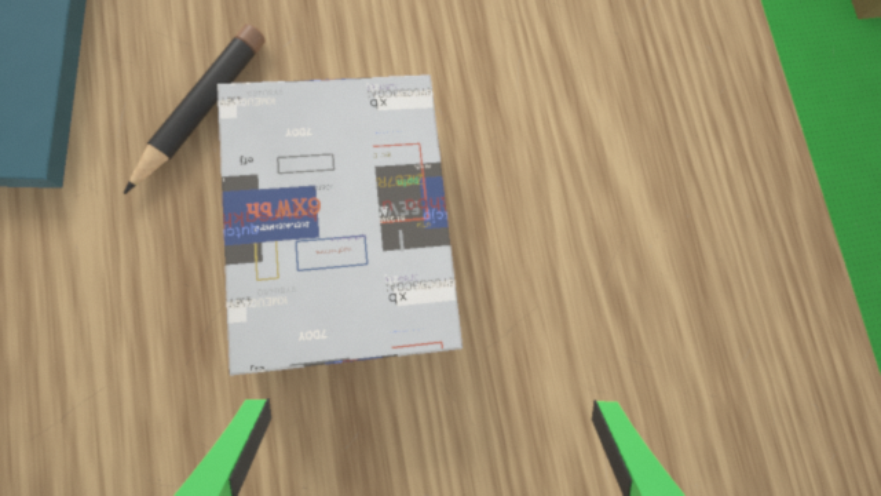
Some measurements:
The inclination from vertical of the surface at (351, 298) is 90°.
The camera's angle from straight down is 13°.
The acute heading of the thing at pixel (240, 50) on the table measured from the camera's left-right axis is 58°.
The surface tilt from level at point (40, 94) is 0°.
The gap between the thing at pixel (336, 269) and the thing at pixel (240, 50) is 11 mm.
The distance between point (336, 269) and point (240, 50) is 112 mm.
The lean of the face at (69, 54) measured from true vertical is 1°.
